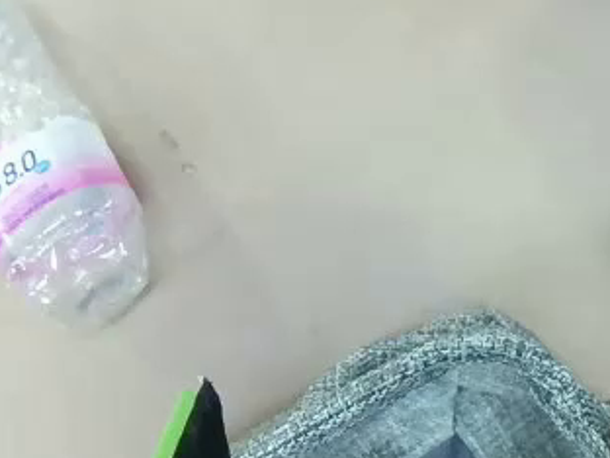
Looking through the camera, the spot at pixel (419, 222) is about 241mm away.
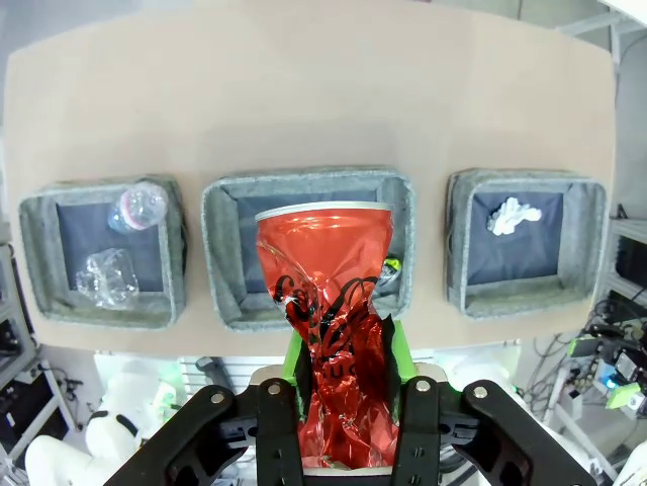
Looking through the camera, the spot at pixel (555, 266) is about 607mm away.
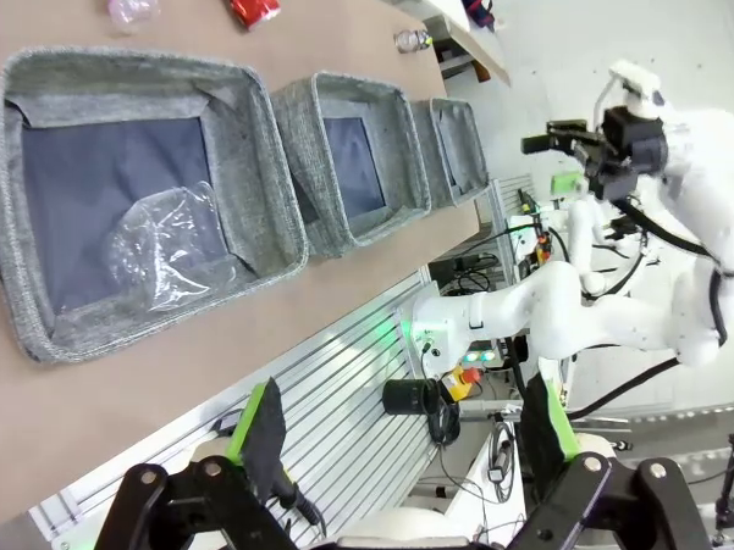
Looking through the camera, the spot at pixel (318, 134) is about 484mm away.
